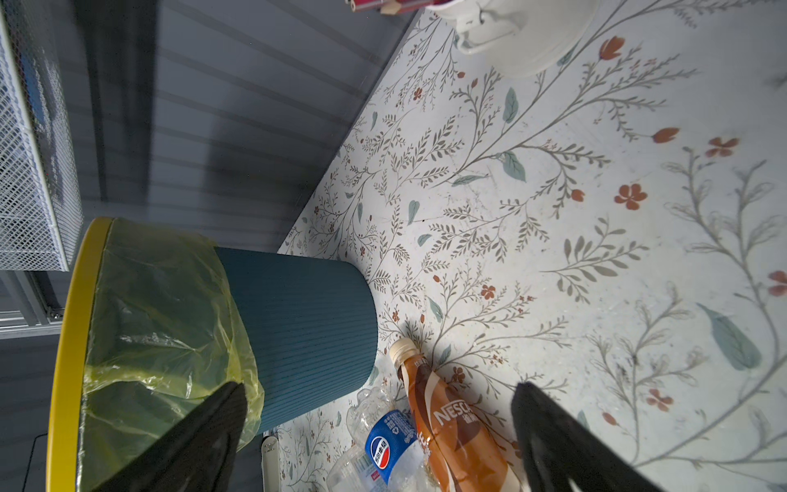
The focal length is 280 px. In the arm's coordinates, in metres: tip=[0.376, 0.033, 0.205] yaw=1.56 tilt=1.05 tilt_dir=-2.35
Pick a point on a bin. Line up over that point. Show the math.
Bin: at (304, 303)
Spot straight below the gripper: (570, 338)
Error right in the picture ≈ -0.239 m
Error up in the picture ≈ 0.023 m
Picture right, in the arm's axes = (cos(yaw), sin(yaw)) = (cos(1.56), sin(1.56)) = (0.011, 1.000)
Picture up, in the arm's axes = (-sin(yaw), cos(yaw)) = (-1.000, 0.011)
Move = error right × picture right + error up × picture up = -0.239 × (0.011, 1.000) + 0.023 × (-1.000, 0.011) = (-0.026, -0.239) m
Target = tip + move = (0.376, 0.033) + (-0.026, -0.239) = (0.350, -0.206) m
Length of the move = √((-0.026)² + (-0.239)²) = 0.240 m
Lined up already (within 0.02 m)? 0.240 ≥ 0.02, so no
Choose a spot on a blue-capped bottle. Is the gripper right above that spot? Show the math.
Blue-capped bottle: at (381, 427)
Spot straight below the gripper: (570, 338)
Error right in the picture ≈ -0.179 m
Error up in the picture ≈ -0.104 m
Picture right, in the arm's axes = (cos(yaw), sin(yaw)) = (cos(1.56), sin(1.56)) = (0.011, 1.000)
Picture up, in the arm's axes = (-sin(yaw), cos(yaw)) = (-1.000, 0.011)
Move = error right × picture right + error up × picture up = -0.179 × (0.011, 1.000) + (-0.104) × (-1.000, 0.011) = (0.102, -0.180) m
Target = tip + move = (0.376, 0.033) + (0.102, -0.180) = (0.478, -0.147) m
Length of the move = √(0.102² + (-0.180)²) = 0.207 m
Lined up (within 0.02 m)? 0.207 ≥ 0.02, so no
